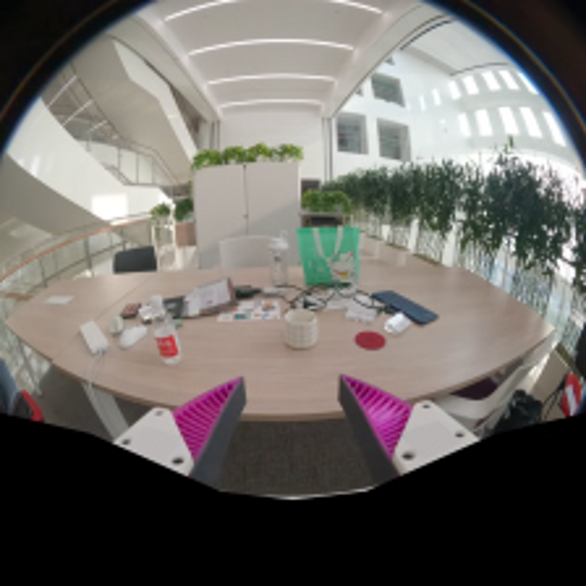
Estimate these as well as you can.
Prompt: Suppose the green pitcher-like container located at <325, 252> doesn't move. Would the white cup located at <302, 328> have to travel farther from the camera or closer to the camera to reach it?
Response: farther

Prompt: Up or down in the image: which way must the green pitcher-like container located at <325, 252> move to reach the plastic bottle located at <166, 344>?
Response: down

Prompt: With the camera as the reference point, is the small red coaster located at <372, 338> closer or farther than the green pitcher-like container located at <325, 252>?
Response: closer

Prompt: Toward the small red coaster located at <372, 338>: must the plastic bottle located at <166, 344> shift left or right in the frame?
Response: right

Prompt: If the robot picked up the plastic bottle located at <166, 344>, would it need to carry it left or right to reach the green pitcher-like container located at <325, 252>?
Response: right

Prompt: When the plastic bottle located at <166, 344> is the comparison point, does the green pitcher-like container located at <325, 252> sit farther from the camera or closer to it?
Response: farther

